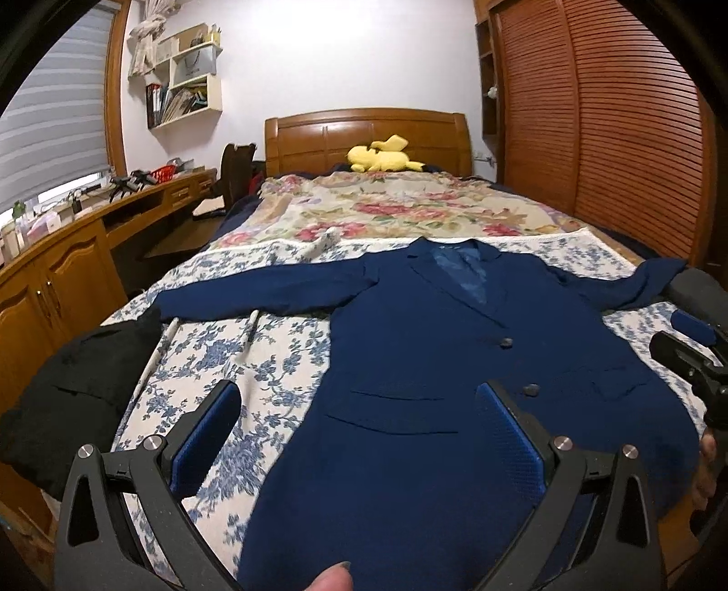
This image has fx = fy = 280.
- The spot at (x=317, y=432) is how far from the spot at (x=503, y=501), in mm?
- 167 millimeters
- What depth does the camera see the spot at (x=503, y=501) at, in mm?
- 157 millimeters
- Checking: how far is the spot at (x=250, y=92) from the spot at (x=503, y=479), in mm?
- 2282 millimeters
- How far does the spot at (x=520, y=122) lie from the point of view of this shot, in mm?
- 1178 millimeters
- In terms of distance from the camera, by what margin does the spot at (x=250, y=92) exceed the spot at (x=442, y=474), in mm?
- 1267 millimeters
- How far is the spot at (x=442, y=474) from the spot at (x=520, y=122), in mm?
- 1810 millimeters
